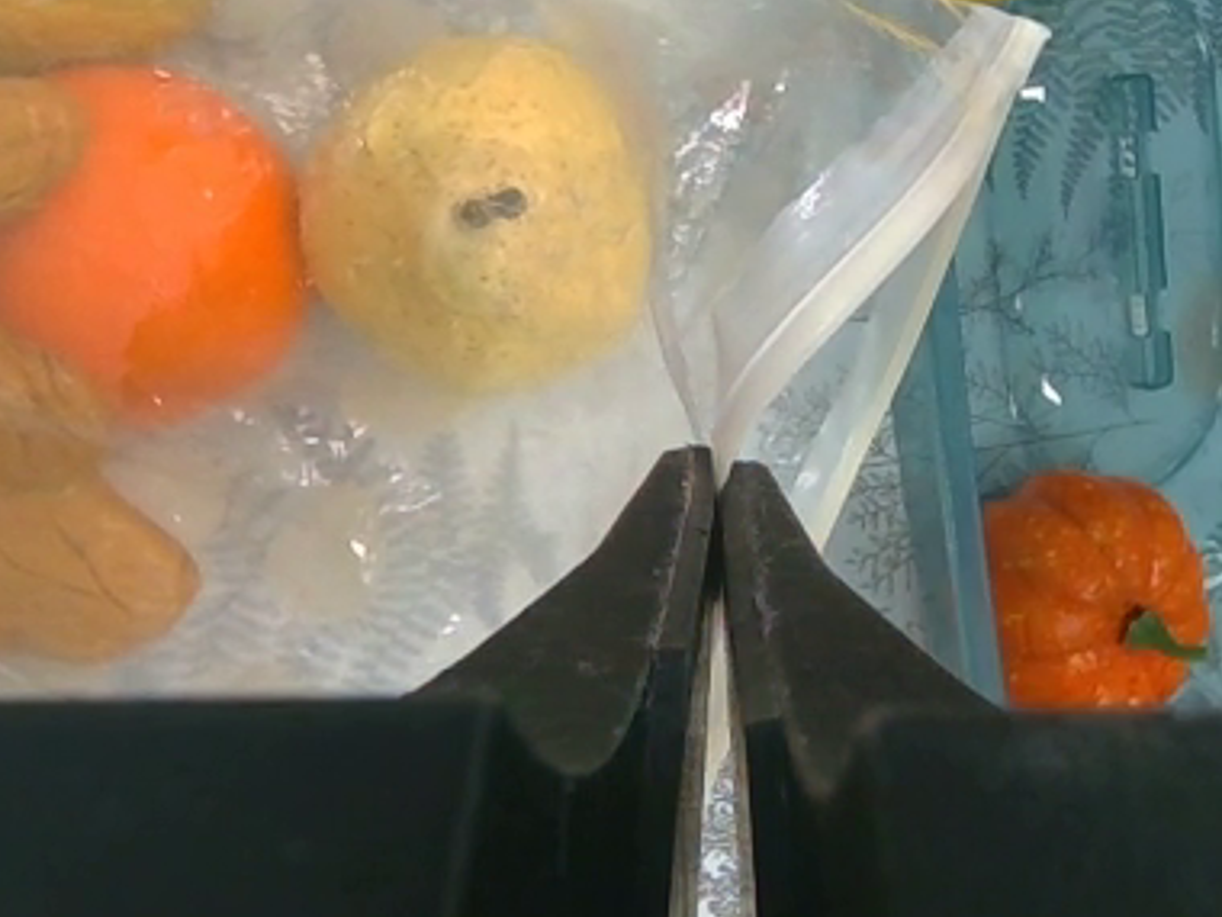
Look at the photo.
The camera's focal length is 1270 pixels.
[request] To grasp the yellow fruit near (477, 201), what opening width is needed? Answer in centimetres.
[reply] 7.2
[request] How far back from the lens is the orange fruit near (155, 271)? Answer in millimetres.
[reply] 241
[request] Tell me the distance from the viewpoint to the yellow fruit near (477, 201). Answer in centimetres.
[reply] 25.2
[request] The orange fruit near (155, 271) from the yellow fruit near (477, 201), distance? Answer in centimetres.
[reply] 6.3
